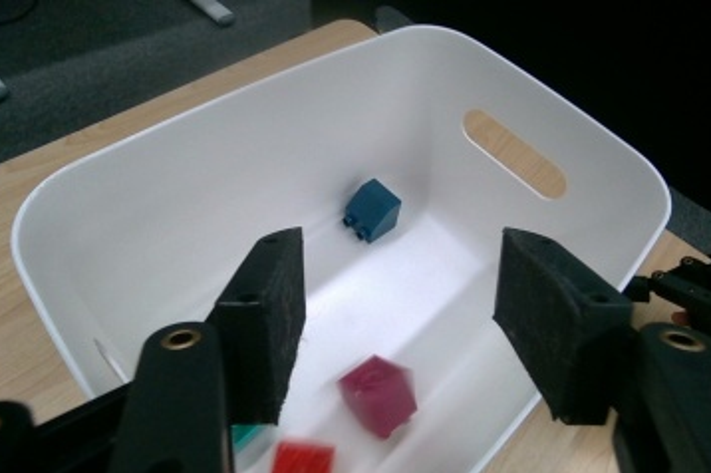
**Question:** Tell me the move, in the camera's own directions (left/right, up/down, forward/back), that brings the dark blue block at 370,209 to where the dark red block at 380,394 is.
**Answer:** Right: 0.4 centimeters, down: 11.5 centimeters, back: 7.3 centimeters

**Question:** From this view, does the dark blue block at 370,209 appear narrower than 2.3 centimeters?
**Answer:** Nope

